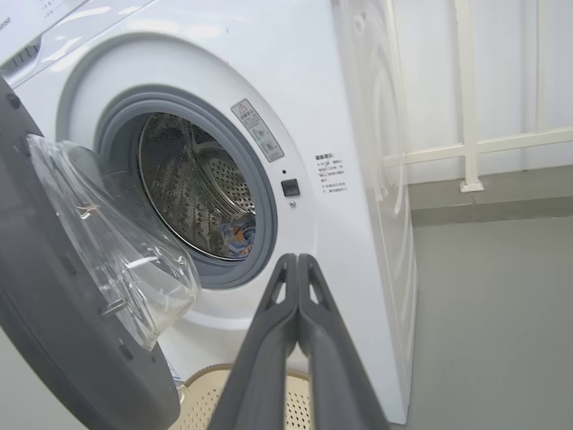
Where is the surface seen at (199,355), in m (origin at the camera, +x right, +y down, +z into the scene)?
(-0.171, 0.277, 0.609)

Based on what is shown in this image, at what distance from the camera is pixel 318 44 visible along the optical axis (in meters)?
0.29

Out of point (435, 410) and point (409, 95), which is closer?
point (435, 410)

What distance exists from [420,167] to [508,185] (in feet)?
0.91

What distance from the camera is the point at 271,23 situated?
300 mm

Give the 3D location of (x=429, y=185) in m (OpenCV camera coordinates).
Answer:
(0.517, -0.107, 1.105)

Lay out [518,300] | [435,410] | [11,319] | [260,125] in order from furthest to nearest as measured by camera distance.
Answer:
1. [518,300]
2. [435,410]
3. [260,125]
4. [11,319]

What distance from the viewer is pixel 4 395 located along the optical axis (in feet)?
2.83

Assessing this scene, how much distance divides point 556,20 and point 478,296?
77.9cm

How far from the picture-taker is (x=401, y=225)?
22.13 inches

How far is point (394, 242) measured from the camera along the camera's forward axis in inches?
19.03

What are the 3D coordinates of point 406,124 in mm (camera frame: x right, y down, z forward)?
(403, -304, 1025)

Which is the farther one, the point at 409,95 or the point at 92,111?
the point at 409,95

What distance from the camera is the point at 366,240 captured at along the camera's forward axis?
1.184 ft

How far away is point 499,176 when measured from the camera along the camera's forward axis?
106.1cm

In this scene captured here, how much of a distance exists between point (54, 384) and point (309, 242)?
0.949ft

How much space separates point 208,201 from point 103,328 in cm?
54.3

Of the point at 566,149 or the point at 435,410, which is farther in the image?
the point at 566,149

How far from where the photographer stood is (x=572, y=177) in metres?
0.93

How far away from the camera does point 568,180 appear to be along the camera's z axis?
0.92 meters

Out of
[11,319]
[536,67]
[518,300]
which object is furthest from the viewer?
[536,67]

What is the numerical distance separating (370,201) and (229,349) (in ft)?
1.26

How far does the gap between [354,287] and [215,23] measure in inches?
13.59
